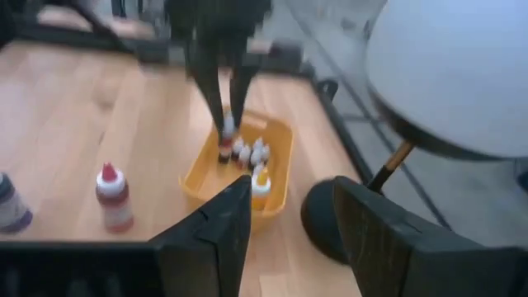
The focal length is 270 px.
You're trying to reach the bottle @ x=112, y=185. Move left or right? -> Left
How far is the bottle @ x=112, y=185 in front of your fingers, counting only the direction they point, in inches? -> Approx. 6.4 in
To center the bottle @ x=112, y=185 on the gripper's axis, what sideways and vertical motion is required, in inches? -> Left by 6.9 in, then down by 3.4 in
